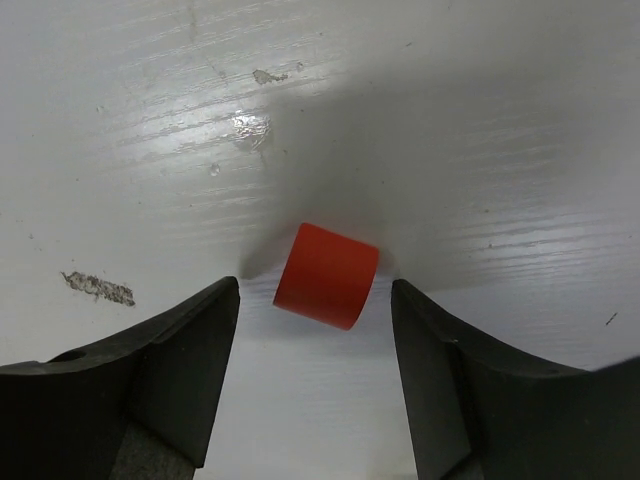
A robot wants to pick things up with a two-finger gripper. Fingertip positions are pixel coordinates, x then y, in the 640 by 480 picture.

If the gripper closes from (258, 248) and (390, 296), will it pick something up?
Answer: Yes

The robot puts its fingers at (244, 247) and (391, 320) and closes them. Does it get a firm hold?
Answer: Yes

